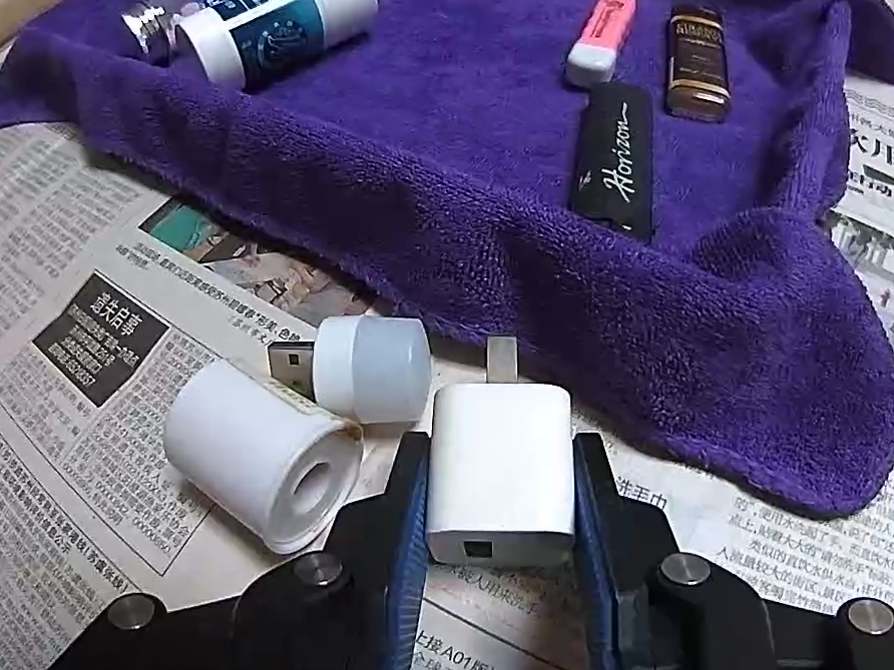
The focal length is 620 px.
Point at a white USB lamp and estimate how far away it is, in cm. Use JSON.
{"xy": [374, 363], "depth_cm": 11.7}
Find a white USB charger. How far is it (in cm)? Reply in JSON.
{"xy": [501, 473], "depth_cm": 10.0}
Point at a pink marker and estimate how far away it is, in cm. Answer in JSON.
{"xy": [601, 33], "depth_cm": 21.0}
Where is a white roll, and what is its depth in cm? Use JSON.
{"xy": [258, 452], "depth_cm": 10.0}
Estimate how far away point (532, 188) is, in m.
0.174
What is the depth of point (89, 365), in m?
0.140
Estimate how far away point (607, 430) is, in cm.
13.2
